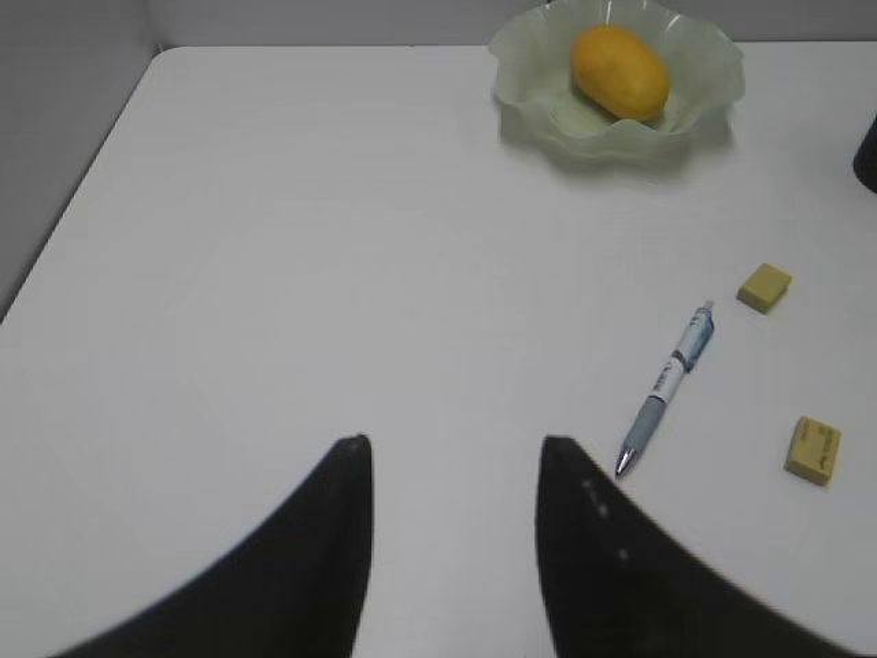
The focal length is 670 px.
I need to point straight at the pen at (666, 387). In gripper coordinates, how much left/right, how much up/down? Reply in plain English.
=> Shift 5.2 in right and 4.7 in down.
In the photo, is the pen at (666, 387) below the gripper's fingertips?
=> No.
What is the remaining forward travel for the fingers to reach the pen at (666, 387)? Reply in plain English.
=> The pen at (666, 387) is 10.3 in ahead.
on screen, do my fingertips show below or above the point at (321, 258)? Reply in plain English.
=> The fingertips appear below the point at (321, 258) in the photo.
